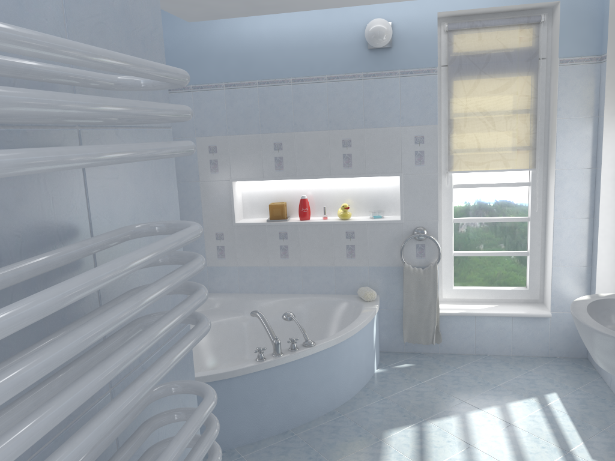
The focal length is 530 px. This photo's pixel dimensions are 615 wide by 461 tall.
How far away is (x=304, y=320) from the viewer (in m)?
3.95

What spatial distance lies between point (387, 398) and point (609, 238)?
5.88ft

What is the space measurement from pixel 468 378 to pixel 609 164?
1.65 metres

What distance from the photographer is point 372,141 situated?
3759 millimetres

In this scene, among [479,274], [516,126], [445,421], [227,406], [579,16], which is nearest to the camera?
[227,406]

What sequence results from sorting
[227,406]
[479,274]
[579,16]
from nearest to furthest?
[227,406]
[579,16]
[479,274]

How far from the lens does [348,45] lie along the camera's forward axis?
3.67m

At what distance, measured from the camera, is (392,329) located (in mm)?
3984

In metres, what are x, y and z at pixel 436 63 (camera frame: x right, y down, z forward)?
(0.87, -1.13, 3.58)

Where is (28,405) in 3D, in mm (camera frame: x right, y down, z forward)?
(-249, 156, 475)

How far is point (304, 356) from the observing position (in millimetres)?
3012

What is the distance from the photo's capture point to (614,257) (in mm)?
3495

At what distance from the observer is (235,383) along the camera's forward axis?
282cm

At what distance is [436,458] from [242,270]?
2027 millimetres

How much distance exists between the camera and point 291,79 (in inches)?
149

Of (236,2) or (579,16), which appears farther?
(579,16)

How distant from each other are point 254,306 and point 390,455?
158 cm

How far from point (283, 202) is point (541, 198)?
73.9 inches

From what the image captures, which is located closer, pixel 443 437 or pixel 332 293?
pixel 443 437

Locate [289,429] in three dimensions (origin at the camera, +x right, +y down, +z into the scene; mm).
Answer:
(-104, 1130, 3023)

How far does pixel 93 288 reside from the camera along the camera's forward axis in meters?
0.42

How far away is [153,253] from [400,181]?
3.37 m

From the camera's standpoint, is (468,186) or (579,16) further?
(468,186)
